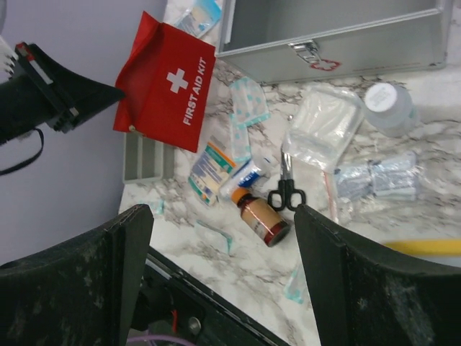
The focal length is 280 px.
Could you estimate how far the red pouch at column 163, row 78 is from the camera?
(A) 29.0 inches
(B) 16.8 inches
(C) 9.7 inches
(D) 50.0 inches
(B) 16.8 inches
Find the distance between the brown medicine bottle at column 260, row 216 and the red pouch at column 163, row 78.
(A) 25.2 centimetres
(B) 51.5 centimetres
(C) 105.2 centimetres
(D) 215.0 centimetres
(A) 25.2 centimetres
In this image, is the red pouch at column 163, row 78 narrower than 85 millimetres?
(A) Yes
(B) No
(B) No
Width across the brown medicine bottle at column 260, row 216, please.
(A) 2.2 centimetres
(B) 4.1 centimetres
(B) 4.1 centimetres
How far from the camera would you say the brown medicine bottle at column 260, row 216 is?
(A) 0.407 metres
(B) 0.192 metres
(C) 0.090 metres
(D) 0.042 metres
(A) 0.407 metres
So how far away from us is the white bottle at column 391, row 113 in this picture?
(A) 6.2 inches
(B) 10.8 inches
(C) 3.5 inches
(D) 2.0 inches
(B) 10.8 inches
